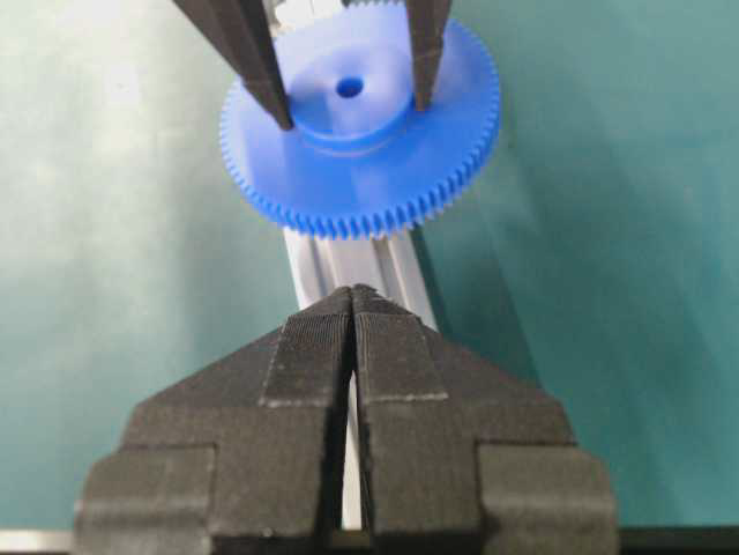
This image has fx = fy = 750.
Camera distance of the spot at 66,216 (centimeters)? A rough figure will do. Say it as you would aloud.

Forty-one centimetres

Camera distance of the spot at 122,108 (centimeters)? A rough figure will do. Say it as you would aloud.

Forty-four centimetres

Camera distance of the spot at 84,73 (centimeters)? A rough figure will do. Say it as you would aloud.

Forty-five centimetres

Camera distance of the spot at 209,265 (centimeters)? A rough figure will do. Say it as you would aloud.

Thirty-nine centimetres

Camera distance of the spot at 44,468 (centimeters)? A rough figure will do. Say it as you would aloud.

Thirty-four centimetres

